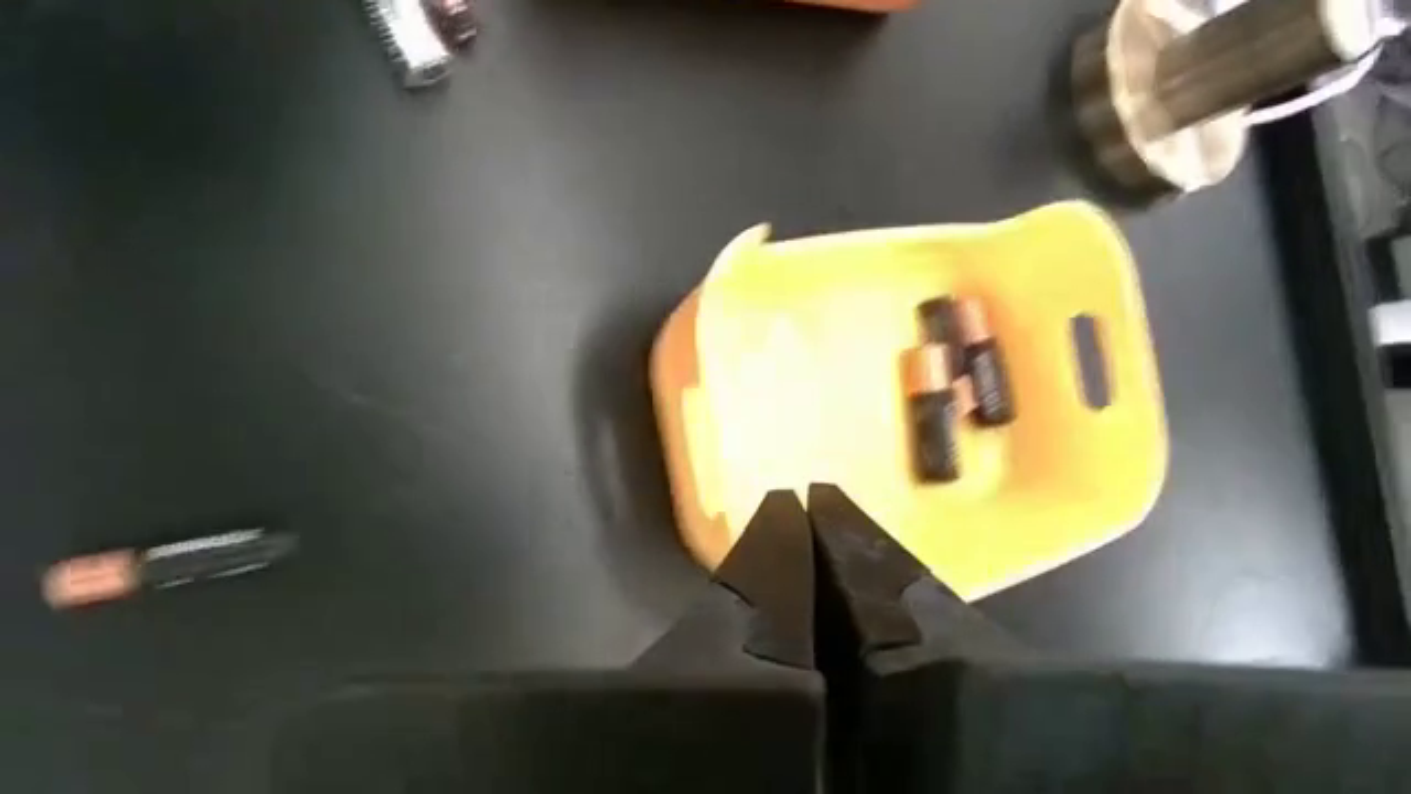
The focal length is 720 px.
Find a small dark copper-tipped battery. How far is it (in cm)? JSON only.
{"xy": [929, 360], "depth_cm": 24.5}
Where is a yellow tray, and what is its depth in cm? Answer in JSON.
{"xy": [785, 338], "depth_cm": 22.8}
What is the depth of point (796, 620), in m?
0.067
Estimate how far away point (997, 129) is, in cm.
28.1
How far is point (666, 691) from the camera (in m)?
0.035
